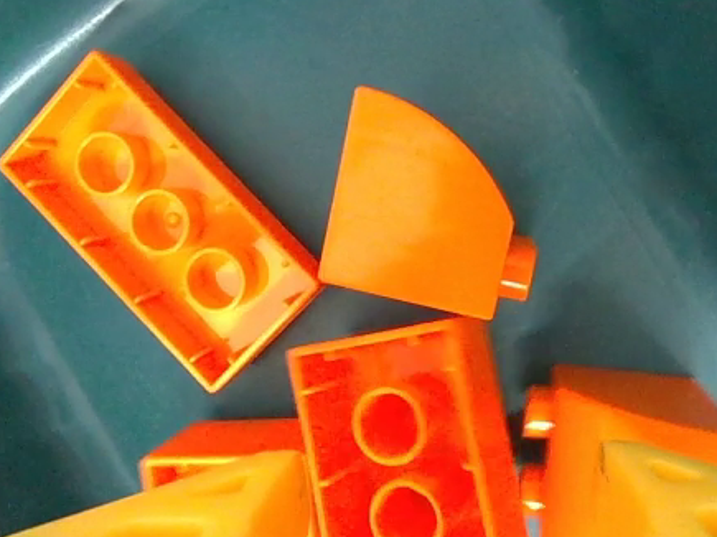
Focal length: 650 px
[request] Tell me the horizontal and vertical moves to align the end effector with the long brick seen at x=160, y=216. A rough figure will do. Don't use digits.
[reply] left: fifty-eight millimetres / up: nineteen millimetres
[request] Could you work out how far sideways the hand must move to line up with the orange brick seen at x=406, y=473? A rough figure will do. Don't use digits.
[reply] left: seven millimetres
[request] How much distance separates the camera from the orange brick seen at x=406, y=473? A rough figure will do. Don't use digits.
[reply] one hundred one millimetres
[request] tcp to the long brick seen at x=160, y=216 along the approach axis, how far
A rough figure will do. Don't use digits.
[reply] fifty millimetres
